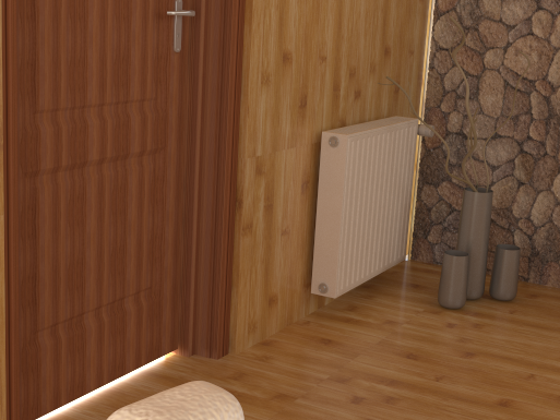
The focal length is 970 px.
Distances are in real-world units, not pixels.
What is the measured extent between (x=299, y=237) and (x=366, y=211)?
0.32 metres

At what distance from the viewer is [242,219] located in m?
3.09

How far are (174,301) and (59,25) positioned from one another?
102cm

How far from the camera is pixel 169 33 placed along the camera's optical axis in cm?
285

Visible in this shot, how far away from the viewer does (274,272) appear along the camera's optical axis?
334 cm

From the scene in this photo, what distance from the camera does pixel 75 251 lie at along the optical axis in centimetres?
264

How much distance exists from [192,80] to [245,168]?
0.32 m

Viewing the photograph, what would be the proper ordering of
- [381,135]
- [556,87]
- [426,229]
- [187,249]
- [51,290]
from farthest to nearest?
1. [426,229]
2. [556,87]
3. [381,135]
4. [187,249]
5. [51,290]

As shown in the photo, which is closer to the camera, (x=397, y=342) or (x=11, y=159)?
(x=11, y=159)

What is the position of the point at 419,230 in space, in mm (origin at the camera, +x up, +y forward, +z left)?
(-95, 4398, -637)

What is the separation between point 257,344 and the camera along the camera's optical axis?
10.8 ft

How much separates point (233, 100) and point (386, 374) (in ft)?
3.28

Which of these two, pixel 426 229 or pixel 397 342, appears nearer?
pixel 397 342

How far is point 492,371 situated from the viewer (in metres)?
3.17

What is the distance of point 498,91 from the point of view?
13.5 feet

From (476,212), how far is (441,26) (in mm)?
887

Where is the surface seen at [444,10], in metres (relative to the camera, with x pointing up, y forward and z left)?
(0.86, 4.17, -0.71)

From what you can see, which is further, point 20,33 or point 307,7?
point 307,7

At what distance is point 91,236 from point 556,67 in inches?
86.9

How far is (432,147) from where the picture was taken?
169 inches

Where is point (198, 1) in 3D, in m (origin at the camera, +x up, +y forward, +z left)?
(0.62, 2.90, 0.24)

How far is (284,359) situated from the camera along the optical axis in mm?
3173

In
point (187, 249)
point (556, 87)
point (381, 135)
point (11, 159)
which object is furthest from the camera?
point (556, 87)
